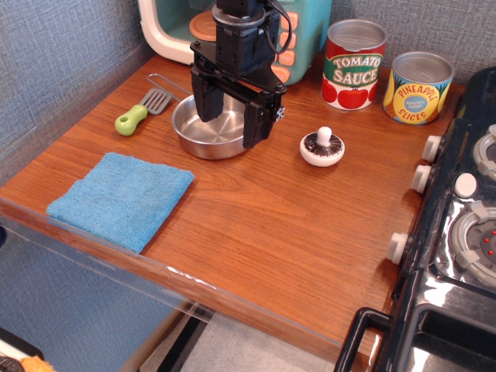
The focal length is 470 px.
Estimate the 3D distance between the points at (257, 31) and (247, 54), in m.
0.019
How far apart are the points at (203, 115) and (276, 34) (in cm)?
9.9
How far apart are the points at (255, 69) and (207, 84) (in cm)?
5.1
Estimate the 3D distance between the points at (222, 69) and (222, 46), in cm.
1.8
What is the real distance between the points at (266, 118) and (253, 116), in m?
0.012
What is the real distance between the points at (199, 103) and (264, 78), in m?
0.077
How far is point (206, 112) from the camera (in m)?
0.431
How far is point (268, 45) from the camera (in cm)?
38.0
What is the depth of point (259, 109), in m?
0.372
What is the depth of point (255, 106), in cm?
37.3
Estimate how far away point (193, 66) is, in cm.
41.7
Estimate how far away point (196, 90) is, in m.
0.415
